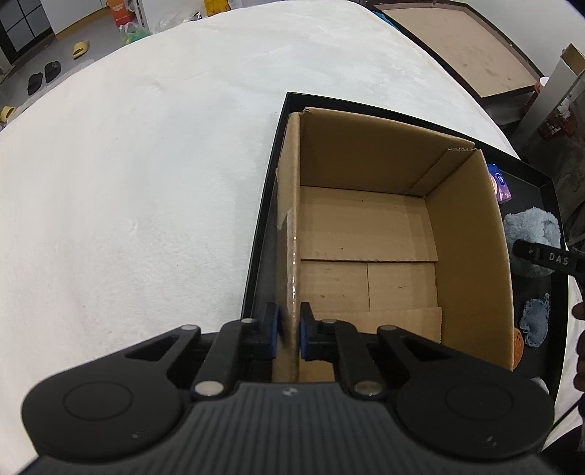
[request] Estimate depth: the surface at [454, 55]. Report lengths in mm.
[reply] 378
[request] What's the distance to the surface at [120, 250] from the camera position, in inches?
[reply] 8.7
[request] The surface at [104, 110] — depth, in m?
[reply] 0.280
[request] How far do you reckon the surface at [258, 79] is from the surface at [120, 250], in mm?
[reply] 260
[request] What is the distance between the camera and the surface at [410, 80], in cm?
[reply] 31.8
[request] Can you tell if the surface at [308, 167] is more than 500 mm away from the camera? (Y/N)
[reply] N.
